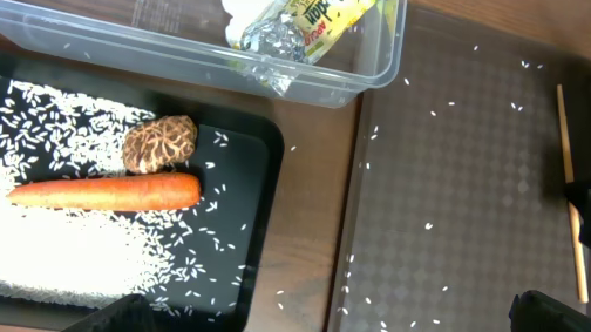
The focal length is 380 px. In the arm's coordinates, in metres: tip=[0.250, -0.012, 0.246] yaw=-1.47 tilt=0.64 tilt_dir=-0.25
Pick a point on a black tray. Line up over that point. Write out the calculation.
Black tray: pixel (250, 271)
Spot straight below the gripper: (262, 253)
Offset right in the picture: about -0.010 m
Offset up in the picture: about -0.015 m
Picture right, in the arm's axes = (cos(yaw), sin(yaw)) = (cos(-1.47), sin(-1.47)) = (0.101, -0.995)
Picture up, in the arm's axes = (-sin(yaw), cos(yaw)) = (0.995, 0.101)
Move = offset right * picture right + offset up * picture up = -0.010 * (0.101, -0.995) + (-0.015) * (0.995, 0.101) = (-0.016, 0.008) m
Goal = tip + move = (0.250, -0.012) + (-0.016, 0.008) = (0.234, -0.004) m
Length of the move = sqrt((-0.016)^2 + 0.008^2) = 0.018 m
Lined up before the move (within 0.02 m)? 0.018 < 0.02, so yes
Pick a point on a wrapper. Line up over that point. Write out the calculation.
Wrapper: pixel (263, 38)
Spot straight below the gripper: (262, 253)
Offset right in the picture: about -0.010 m
Offset up in the picture: about 0.173 m
Picture right, in the arm's axes = (cos(yaw), sin(yaw)) = (cos(-1.47), sin(-1.47)) = (0.101, -0.995)
Picture up, in the arm's axes = (-sin(yaw), cos(yaw)) = (0.995, 0.101)
Move = offset right * picture right + offset up * picture up = -0.010 * (0.101, -0.995) + 0.173 * (0.995, 0.101) = (0.171, 0.027) m
Goal = tip + move = (0.250, -0.012) + (0.171, 0.027) = (0.421, 0.015) m
Length of the move = sqrt(0.171^2 + 0.027^2) = 0.173 m
Lined up before the move (within 0.02 m)? 0.173 >= 0.02, so no
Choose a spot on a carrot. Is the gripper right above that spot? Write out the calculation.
Carrot: pixel (102, 191)
Spot straight below the gripper: (262, 253)
Offset right in the picture: about -0.126 m
Offset up in the picture: about 0.048 m
Picture right, in the arm's axes = (cos(yaw), sin(yaw)) = (cos(-1.47), sin(-1.47)) = (0.101, -0.995)
Picture up, in the arm's axes = (-sin(yaw), cos(yaw)) = (0.995, 0.101)
Move = offset right * picture right + offset up * picture up = -0.126 * (0.101, -0.995) + 0.048 * (0.995, 0.101) = (0.035, 0.130) m
Goal = tip + move = (0.250, -0.012) + (0.035, 0.130) = (0.285, 0.118) m
Length of the move = sqrt(0.035^2 + 0.130^2) = 0.135 m
Lined up (within 0.02 m)? 0.135 >= 0.02, so no
